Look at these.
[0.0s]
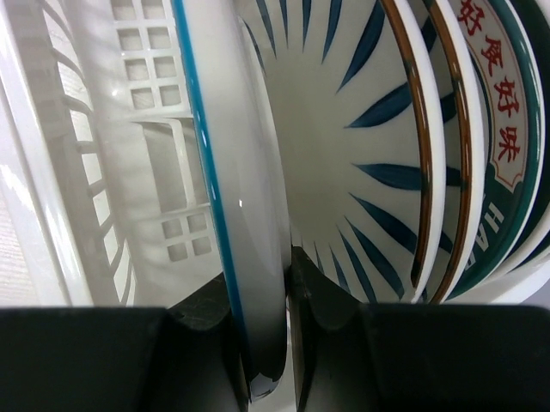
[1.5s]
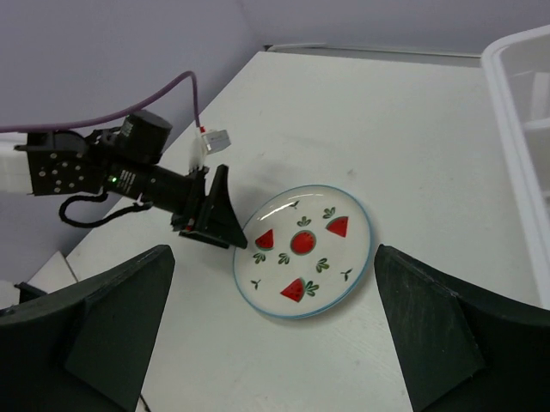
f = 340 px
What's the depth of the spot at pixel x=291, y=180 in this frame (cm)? 56.6
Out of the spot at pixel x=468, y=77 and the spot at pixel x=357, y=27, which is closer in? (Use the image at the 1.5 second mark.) spot at pixel x=468, y=77
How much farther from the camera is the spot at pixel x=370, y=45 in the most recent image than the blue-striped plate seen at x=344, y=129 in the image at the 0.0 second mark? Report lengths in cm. 56.2
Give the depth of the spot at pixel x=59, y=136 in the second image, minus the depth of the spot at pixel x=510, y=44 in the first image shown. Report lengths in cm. 26.2
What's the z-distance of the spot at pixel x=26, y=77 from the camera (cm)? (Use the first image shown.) 10.8
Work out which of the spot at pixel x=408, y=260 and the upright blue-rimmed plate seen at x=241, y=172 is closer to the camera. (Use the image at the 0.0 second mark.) upright blue-rimmed plate seen at x=241, y=172
